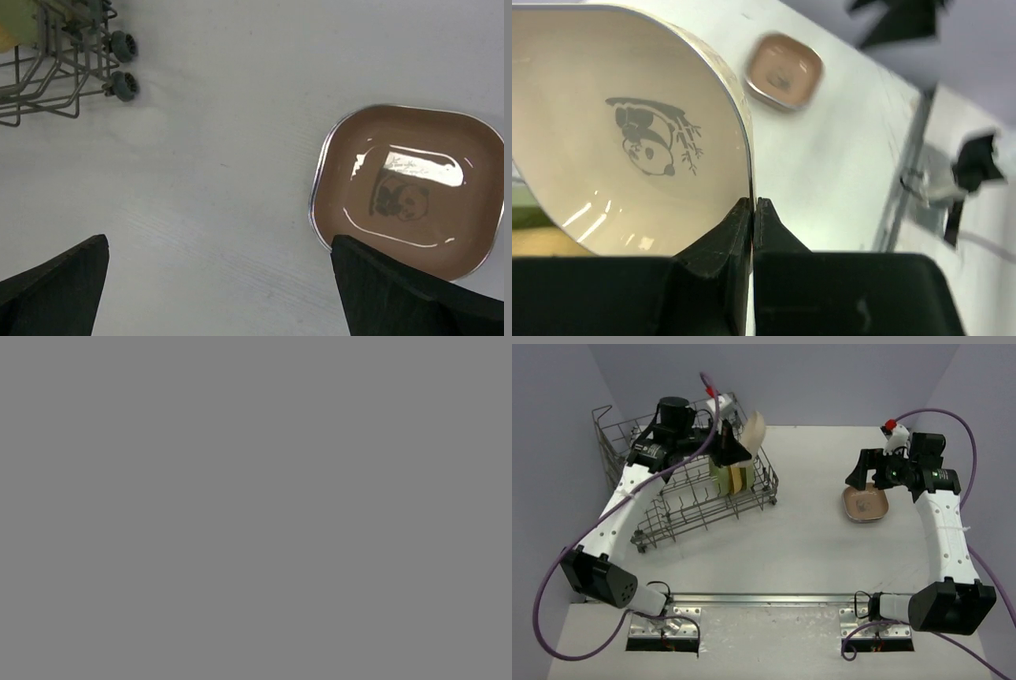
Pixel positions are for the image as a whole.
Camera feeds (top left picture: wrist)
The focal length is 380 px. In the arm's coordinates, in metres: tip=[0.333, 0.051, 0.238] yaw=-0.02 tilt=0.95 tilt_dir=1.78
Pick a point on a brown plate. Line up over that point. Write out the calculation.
Brown plate: at (409, 188)
Where the gripper would land: (294, 224)
Error right in the picture ≈ 0.107 m
Error up in the picture ≈ 0.033 m
Picture right, in the arm's axes = (cos(yaw), sin(yaw)) = (cos(-0.02), sin(-0.02)) = (1.000, -0.020)
Picture up, in the arm's axes = (-sin(yaw), cos(yaw)) = (0.020, 1.000)
Move = error right * picture right + error up * picture up = 0.107 * (1.000, -0.020) + 0.033 * (0.020, 1.000) = (0.108, 0.031) m
Target = tip + move = (0.333, 0.051) + (0.108, 0.031) = (0.441, 0.082) m
Length of the move = sqrt(0.108^2 + 0.031^2) = 0.112 m
Lined up already (within 0.02 m)? 0.112 >= 0.02, so no
